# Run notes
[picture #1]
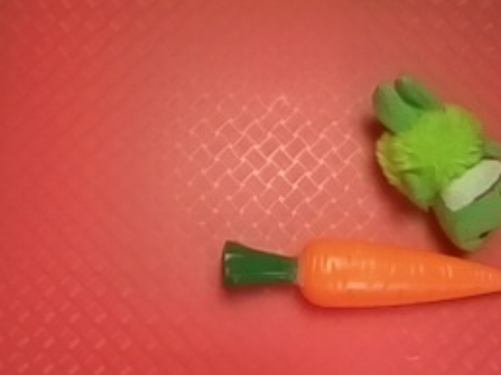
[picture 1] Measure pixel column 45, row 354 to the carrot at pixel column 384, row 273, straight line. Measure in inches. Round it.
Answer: 6
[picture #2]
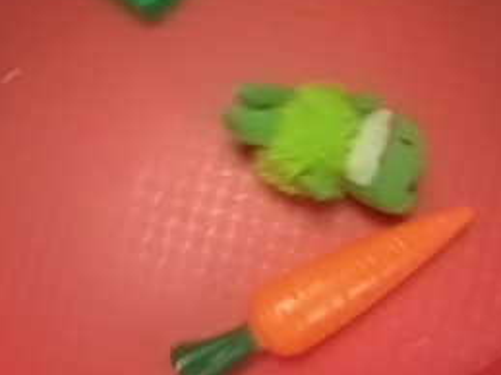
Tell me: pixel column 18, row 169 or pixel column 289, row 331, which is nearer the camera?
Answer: pixel column 289, row 331
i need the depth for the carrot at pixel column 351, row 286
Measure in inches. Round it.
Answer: 9
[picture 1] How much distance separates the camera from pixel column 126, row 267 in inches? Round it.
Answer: 11
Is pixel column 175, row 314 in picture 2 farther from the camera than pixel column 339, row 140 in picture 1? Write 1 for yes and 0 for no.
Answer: 0
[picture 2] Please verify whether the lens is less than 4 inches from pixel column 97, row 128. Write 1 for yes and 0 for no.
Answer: 0
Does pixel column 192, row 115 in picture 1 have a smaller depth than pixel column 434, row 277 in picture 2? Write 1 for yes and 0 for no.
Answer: 0
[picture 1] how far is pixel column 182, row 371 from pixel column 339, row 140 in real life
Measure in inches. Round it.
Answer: 5
